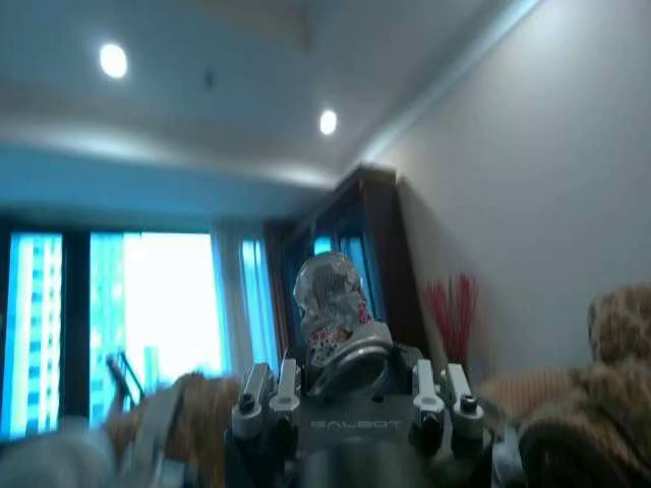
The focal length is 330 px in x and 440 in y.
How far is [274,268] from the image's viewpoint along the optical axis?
11.933 feet

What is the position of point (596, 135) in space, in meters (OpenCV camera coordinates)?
(1.378, -0.443, 1.672)

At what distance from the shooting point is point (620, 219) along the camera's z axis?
1588 mm

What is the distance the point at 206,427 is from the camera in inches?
55.60

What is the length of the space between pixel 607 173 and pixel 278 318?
2845mm

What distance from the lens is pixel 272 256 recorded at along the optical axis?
11.966 ft

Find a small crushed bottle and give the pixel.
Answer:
(332, 304)

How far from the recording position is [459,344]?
6.995 ft

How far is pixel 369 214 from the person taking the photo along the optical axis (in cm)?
246.7

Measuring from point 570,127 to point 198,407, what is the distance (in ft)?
7.039

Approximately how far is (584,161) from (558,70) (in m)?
0.413

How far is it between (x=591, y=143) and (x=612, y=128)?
0.308 ft

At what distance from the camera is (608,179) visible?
1628mm

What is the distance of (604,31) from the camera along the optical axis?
1.646m

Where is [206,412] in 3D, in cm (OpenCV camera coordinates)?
(-51.4, 51.7, 140.4)
